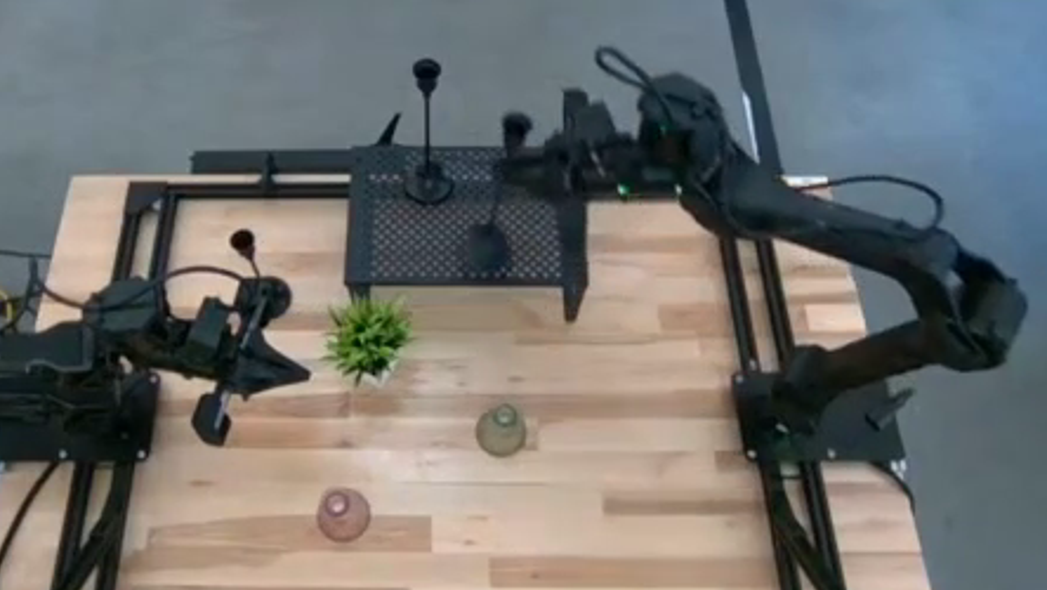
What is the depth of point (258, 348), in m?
0.813
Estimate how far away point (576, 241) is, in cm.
76.4
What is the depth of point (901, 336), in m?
0.760
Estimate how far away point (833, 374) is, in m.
0.853
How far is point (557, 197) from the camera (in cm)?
79.8
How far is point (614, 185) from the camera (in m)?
0.784
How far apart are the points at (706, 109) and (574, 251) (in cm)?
18.5
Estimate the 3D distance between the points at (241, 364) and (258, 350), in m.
0.024
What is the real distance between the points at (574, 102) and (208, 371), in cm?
49.1
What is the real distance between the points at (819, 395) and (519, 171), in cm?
44.8
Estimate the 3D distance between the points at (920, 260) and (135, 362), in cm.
78.3
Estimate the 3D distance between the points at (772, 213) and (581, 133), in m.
0.198
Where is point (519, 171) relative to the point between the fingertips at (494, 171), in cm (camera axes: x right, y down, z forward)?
2.6, 0.3, -1.8
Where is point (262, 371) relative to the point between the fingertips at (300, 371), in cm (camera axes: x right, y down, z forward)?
-3.9, -0.1, -0.7
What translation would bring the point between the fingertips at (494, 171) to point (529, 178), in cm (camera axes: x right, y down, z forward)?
3.7, 1.0, -1.7
